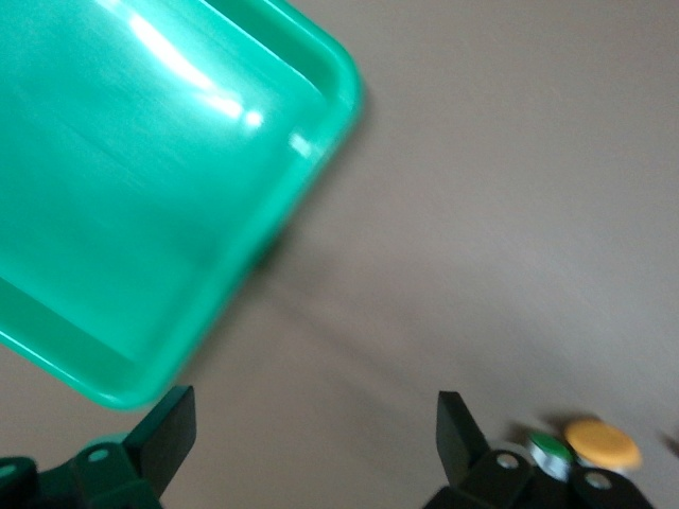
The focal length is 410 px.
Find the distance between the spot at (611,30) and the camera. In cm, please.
23.4 cm

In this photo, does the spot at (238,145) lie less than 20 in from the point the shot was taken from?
yes

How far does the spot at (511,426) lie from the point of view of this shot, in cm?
28.1 cm

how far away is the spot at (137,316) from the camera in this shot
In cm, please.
26.3 cm

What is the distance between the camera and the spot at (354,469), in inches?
11.3 in

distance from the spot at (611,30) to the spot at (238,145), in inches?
8.9 in

